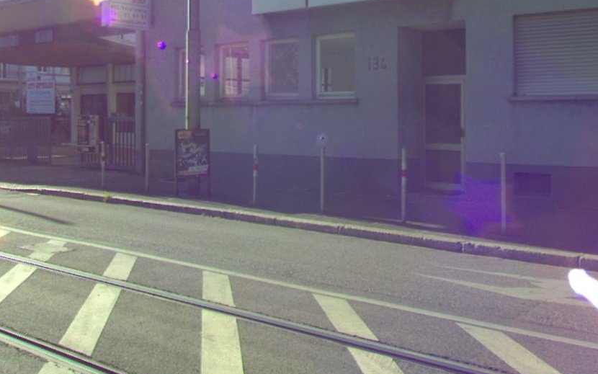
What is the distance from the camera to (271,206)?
12.1 metres

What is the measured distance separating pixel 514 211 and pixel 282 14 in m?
6.38

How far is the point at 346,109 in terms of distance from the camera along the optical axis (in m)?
13.9

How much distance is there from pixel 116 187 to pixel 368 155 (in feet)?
18.3

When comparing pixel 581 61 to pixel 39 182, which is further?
pixel 39 182

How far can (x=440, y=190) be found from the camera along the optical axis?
1374cm

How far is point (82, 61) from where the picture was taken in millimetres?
33727

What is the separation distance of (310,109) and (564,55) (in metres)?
5.02

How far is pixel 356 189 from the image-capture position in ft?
45.8

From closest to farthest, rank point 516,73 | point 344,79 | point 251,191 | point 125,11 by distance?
1. point 516,73
2. point 251,191
3. point 125,11
4. point 344,79

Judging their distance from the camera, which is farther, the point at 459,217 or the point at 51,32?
the point at 51,32

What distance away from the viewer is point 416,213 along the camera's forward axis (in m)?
11.0

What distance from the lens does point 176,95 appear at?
17.1 meters

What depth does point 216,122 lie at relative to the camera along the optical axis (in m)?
16.2

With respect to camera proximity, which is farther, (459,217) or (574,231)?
(459,217)

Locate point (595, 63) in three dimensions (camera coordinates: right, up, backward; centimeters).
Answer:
(456, 186, -1117)

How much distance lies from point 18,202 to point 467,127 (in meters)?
8.60

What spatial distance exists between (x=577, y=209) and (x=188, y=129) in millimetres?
8957

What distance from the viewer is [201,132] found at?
13692 mm

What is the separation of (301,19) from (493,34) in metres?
4.07

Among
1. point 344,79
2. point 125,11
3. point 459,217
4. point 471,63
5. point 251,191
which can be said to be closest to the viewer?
point 459,217

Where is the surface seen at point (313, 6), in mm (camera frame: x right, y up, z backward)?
(292, 3493, -14074)

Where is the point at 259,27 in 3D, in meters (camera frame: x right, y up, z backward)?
(-0.85, 3.33, -15.19)
